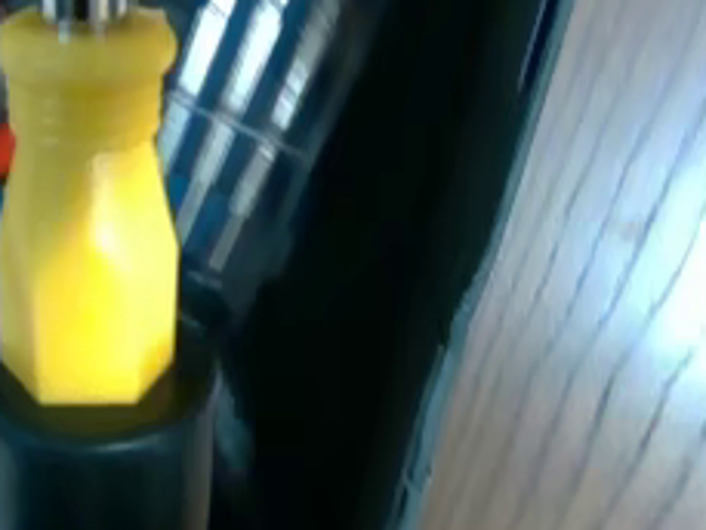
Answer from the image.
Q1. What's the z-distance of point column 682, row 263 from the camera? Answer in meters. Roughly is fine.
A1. 0.23

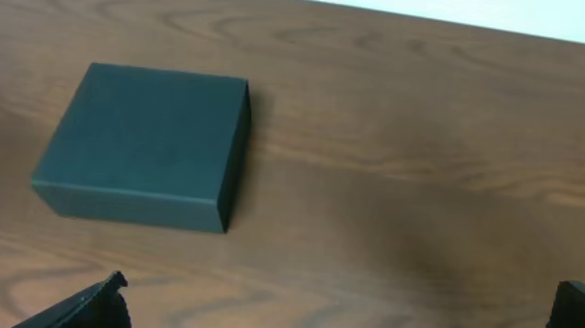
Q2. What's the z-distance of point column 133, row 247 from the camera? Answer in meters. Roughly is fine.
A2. 0.54

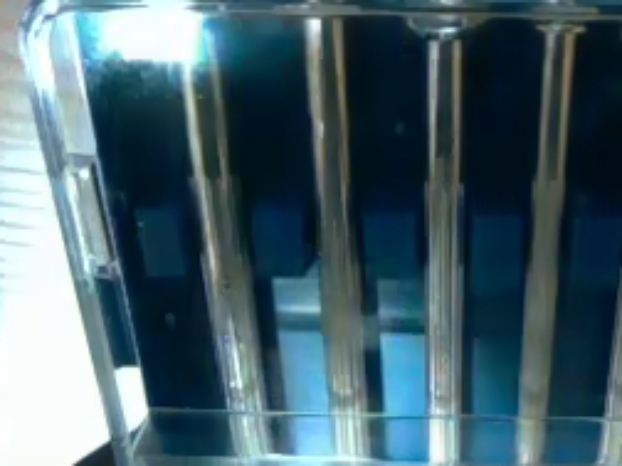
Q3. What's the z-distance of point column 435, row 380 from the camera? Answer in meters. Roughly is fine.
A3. 0.07

